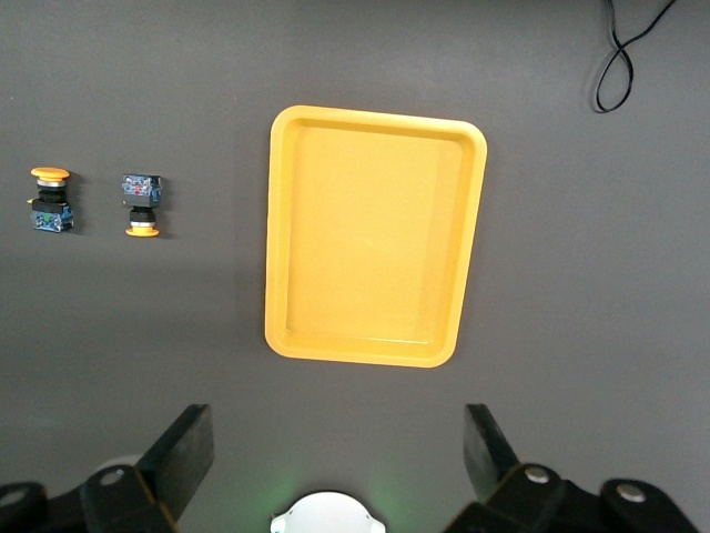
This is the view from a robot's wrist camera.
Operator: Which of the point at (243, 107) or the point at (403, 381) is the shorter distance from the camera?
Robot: The point at (243, 107).
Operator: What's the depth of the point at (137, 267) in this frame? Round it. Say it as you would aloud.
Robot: Twenty-four inches.
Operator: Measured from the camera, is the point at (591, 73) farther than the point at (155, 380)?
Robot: Nope.
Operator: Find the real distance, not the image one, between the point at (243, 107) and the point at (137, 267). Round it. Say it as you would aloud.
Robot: Eleven inches.
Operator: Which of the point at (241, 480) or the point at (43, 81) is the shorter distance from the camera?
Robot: The point at (43, 81).
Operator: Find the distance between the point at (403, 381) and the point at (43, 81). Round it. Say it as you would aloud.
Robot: Twenty-five inches.
